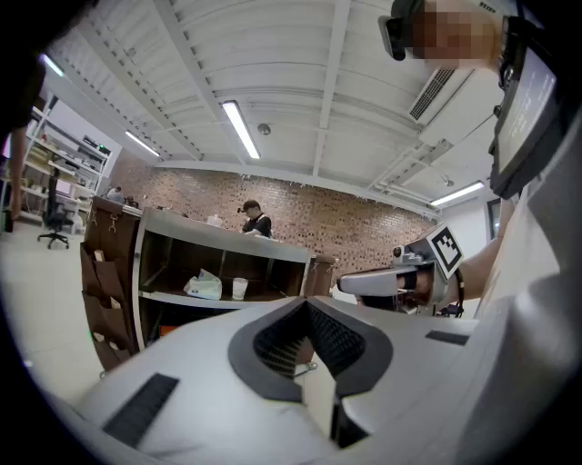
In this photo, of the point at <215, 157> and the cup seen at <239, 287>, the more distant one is the point at <215, 157>.
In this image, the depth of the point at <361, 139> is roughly 1.60 meters.
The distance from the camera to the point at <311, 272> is 0.73 meters.
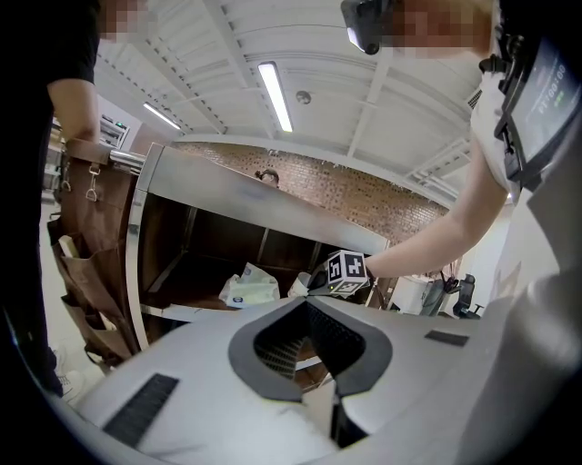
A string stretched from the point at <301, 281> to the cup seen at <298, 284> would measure 0.03 meters.
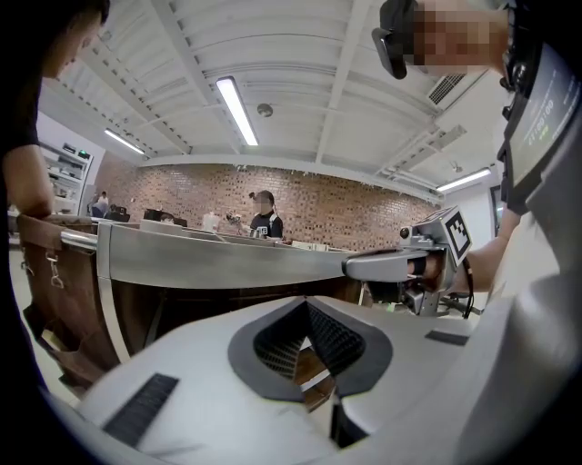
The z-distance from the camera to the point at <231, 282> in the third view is 0.19 meters.
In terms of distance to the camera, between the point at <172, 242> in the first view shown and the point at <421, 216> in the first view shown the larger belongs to the point at <421, 216> in the first view shown.
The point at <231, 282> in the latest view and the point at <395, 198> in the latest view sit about 3.38 meters from each other.
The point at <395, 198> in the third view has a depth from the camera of 2.59 meters.
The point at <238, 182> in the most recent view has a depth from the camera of 2.42 meters.
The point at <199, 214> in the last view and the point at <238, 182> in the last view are 1.02 meters apart.
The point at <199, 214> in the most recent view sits 2.33 meters from the camera.
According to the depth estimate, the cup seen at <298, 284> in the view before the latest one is 0.40 meters from the camera.
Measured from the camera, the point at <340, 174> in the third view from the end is 2.71 meters away.
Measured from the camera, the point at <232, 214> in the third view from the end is 2.66 meters away.
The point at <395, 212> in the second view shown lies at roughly 2.29 meters from the camera.
